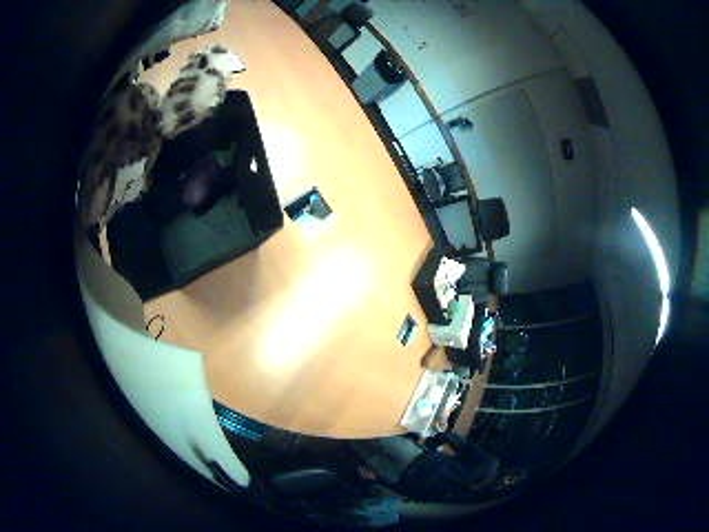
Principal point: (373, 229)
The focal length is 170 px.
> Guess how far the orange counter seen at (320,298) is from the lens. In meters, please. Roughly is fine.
about 0.52m
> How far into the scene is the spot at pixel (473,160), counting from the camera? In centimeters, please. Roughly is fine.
about 196cm
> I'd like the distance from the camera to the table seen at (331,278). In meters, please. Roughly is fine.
about 0.57m
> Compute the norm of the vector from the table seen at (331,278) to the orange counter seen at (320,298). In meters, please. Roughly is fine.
about 0.08m
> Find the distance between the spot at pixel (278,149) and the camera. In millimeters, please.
about 515mm
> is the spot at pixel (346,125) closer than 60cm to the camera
no
